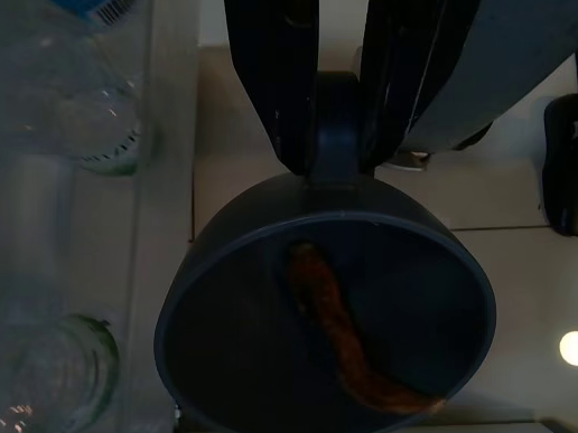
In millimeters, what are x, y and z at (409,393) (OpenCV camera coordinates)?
(41, 61, 151)

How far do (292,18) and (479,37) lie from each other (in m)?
0.076

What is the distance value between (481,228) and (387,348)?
526mm

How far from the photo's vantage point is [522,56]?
0.131 meters

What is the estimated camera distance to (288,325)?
0.609 ft

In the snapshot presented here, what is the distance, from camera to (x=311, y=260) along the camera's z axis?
0.170 metres

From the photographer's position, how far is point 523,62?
5.29 inches

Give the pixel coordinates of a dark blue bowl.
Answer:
[226, 365]

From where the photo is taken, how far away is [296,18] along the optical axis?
67mm

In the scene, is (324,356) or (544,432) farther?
(544,432)

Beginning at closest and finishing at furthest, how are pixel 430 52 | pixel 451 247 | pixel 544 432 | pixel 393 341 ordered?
pixel 430 52, pixel 451 247, pixel 393 341, pixel 544 432

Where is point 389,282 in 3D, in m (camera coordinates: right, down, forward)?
(0.039, 0.026, 0.171)

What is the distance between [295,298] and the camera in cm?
18.3

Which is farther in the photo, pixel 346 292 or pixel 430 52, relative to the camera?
pixel 346 292

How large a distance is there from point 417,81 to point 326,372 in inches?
5.06

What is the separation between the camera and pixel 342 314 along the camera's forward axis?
16.6 cm

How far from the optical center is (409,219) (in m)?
0.101
